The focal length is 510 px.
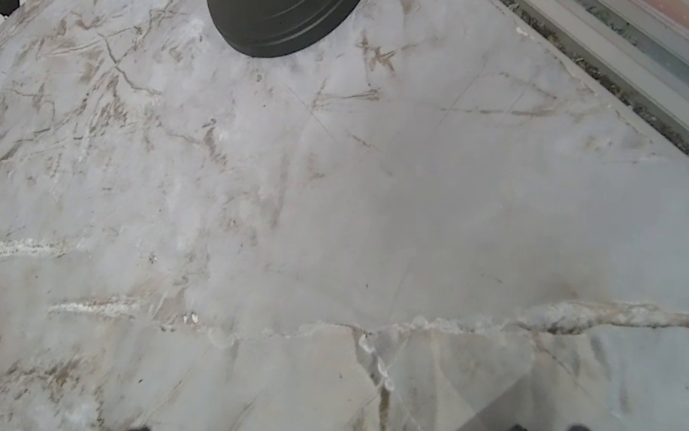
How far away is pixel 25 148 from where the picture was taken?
14.39 inches

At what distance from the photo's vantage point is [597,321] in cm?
19.1

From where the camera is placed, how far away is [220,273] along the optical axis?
0.27 m

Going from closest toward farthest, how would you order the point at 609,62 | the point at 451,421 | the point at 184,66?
the point at 451,421 < the point at 609,62 < the point at 184,66

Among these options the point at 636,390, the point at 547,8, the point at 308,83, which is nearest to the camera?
the point at 636,390

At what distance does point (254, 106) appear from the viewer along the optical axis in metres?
0.29

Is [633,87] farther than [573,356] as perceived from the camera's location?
Yes

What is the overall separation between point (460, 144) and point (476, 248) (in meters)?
0.05

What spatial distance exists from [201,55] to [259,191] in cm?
11.0

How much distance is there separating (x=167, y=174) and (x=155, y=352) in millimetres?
95

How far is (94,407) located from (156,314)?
0.05 m

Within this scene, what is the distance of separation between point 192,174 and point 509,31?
0.617 feet

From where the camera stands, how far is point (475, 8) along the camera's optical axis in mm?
251

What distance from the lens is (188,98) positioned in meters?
0.32

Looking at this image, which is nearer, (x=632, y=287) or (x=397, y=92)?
(x=632, y=287)

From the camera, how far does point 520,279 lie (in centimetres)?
20.6

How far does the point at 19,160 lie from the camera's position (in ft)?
1.20

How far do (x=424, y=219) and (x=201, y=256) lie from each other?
122 millimetres

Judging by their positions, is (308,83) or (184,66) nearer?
(308,83)

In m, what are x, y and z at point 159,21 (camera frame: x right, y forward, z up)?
(-0.131, 0.350, 0.129)

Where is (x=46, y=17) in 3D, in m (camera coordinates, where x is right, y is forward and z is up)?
(-0.246, 0.410, 0.153)

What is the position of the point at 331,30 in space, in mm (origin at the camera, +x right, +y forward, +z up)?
(-7, 284, 100)

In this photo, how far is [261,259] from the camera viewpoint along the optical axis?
259mm
